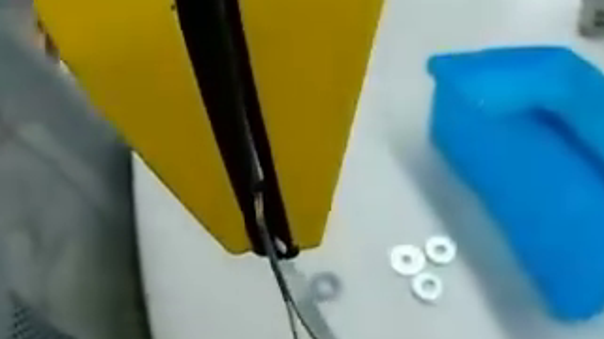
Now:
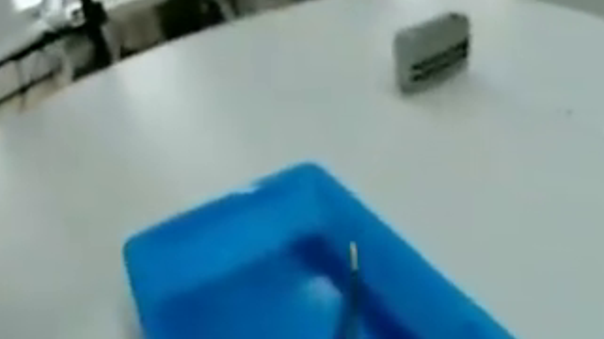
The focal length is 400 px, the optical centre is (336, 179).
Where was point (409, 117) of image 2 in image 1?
[594, 52]
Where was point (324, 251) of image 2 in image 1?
[559, 122]
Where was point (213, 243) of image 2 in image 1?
[488, 85]
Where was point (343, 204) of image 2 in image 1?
[595, 79]
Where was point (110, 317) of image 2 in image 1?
[367, 134]
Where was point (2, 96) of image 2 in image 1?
out of view
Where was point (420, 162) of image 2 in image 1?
out of view
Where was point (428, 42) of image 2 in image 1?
out of view
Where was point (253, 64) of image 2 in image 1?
out of view
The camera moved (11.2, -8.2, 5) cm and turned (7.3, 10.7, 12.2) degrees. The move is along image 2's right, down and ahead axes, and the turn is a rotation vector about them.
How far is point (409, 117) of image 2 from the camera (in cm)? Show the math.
Match in image 1: (594, 52)
Lens distortion: too large to triangulate
Estimated depth ~ 38.2 cm
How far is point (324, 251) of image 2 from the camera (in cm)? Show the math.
Match in image 1: (559, 122)
Lens distortion: too large to triangulate
Estimated depth ~ 24.1 cm
